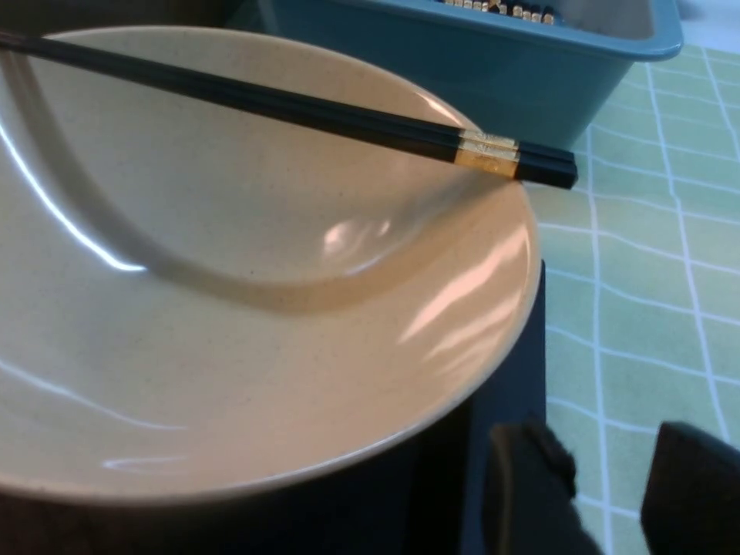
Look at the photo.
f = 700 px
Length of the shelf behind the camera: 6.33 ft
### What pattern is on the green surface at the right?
It has a grid of thin, pale lines that form squares.

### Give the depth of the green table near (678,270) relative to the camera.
0.324 m

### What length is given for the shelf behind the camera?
The shelf's length is given as 6.33 ft.

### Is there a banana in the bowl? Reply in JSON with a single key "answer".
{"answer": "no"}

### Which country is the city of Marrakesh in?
Morocco

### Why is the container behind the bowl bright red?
The container behind the bowl isn't red; it is blue.

